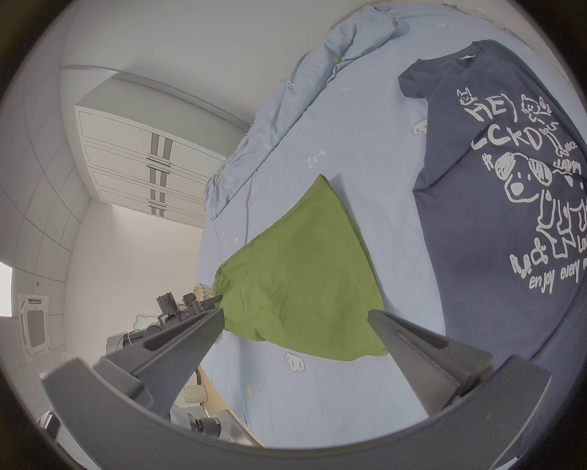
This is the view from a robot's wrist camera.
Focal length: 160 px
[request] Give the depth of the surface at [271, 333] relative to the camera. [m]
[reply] 0.246 metres
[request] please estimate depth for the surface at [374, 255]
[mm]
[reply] 189 millimetres
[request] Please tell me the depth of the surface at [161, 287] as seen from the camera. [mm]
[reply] 2561 millimetres
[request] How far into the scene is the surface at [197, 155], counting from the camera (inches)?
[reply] 43.4 inches
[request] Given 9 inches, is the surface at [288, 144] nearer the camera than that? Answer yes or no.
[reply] no
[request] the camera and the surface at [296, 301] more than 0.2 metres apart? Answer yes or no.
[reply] yes
